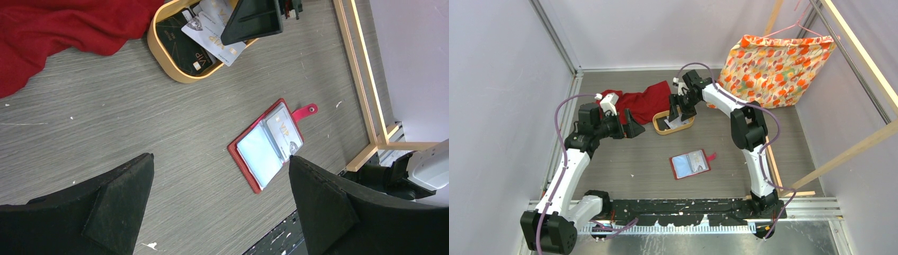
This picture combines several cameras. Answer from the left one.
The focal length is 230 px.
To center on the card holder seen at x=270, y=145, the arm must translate right.
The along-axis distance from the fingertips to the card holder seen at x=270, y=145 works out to 6.1 in.
